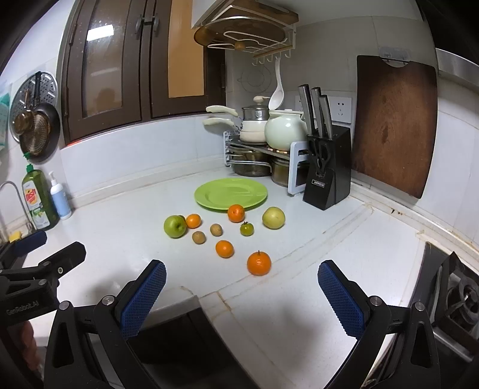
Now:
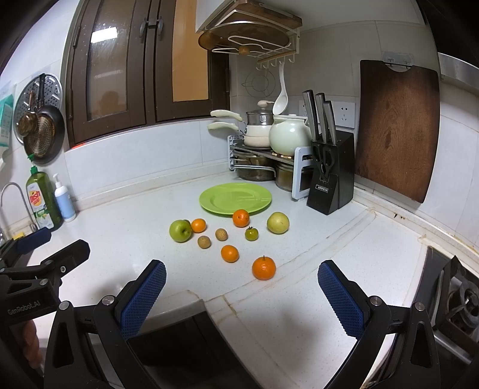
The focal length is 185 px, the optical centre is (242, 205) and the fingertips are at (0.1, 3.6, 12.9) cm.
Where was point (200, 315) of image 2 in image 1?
[194, 312]
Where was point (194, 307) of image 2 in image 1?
[188, 304]
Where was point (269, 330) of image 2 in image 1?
[263, 327]
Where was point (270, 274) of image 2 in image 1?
[265, 270]
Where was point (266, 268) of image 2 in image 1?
[261, 263]
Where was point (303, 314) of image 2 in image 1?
[299, 310]
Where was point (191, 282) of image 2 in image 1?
[185, 278]
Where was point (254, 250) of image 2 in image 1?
[249, 245]
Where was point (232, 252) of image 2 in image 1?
[227, 247]
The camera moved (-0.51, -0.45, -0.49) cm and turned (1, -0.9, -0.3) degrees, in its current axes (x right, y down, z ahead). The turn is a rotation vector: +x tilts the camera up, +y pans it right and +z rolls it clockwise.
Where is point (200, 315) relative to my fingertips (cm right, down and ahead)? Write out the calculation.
Match in image 1: (194, 312)
Lens distortion: too large to triangulate
Depth ≈ 26.7 cm
Right of the camera ≈ -7.1 cm
Down from the camera ≈ 18.6 cm
Offset = (right, down, depth) - fingertips = (-7.1, 18.6, 26.7) - (0.1, 3.6, 12.9) = (-7.2, 15.0, 13.8) cm
If I closed now, would that point be between the fingertips? no
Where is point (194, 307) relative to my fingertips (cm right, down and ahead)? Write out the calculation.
Match in image 1: (188, 304)
Lens distortion: too large to triangulate
Depth ≈ 26.0 cm
Right of the camera ≈ -7.8 cm
Down from the camera ≈ 16.5 cm
Offset = (right, down, depth) - fingertips = (-7.8, 16.5, 26.0) - (0.1, 3.6, 12.9) = (-7.9, 12.9, 13.1) cm
If I closed now, would that point be between the fingertips? no
